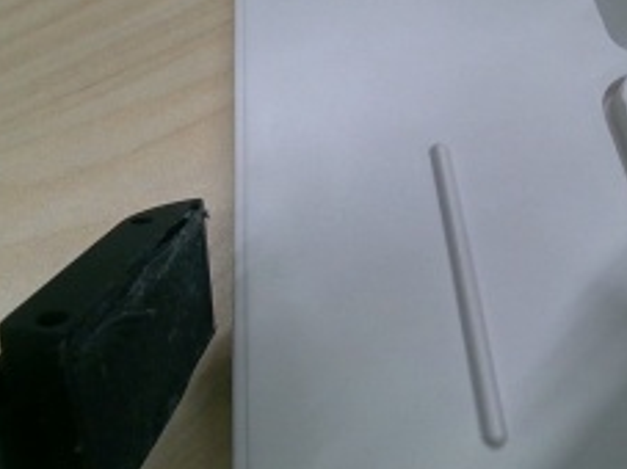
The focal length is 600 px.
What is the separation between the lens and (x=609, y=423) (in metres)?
0.085

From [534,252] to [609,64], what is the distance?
0.051m

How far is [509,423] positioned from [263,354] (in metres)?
0.038

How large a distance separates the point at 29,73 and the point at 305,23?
62 mm

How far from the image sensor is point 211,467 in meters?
0.100

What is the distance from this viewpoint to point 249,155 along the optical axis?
0.108 meters

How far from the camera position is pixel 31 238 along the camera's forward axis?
119mm

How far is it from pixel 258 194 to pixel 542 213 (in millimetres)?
49

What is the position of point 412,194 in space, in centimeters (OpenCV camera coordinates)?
(1.7, -0.7, 10.2)

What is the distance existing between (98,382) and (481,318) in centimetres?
5.5

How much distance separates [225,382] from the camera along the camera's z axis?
9.7 centimetres

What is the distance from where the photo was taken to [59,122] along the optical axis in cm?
13.2

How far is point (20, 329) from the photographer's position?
6.2cm

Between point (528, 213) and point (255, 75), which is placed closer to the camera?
point (528, 213)

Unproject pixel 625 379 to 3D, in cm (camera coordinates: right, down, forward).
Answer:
(4.8, 2.3, 8.8)

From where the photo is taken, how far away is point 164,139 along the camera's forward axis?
13.0cm

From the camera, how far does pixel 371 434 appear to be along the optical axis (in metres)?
0.086

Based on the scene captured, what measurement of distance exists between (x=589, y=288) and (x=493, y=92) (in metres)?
0.043

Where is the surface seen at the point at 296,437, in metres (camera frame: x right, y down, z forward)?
(-0.002, 0.028, 0.086)

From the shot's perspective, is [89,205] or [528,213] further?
[89,205]
